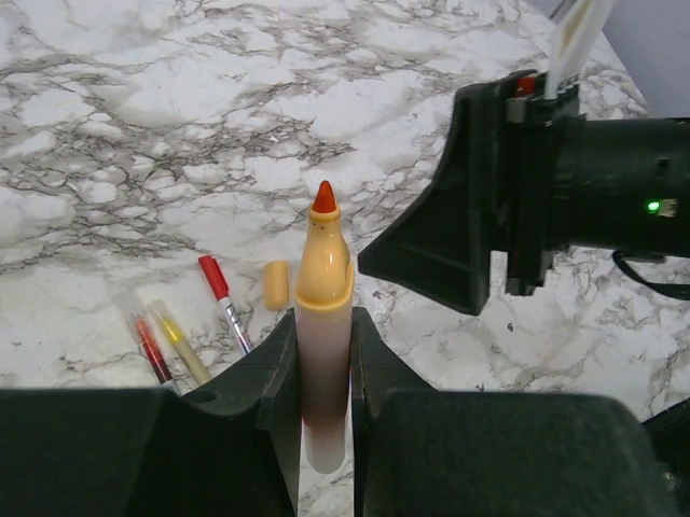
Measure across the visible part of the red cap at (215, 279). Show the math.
Physical size: about 4.0 cm
Opposite edges: (204, 255), (224, 296)
Size in the image = sqrt((224 - 204)^2 + (296 - 255)^2) = 46 px
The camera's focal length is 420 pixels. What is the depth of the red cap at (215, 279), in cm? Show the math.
Distance = focal length * physical size / size in the image = 420 * 4.0 / 46 = 36.5 cm
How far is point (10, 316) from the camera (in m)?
0.32
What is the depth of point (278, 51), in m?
0.50
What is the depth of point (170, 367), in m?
0.34
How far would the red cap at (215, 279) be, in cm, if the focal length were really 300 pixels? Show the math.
Distance = focal length * physical size / size in the image = 300 * 4.0 / 46 = 26.1 cm
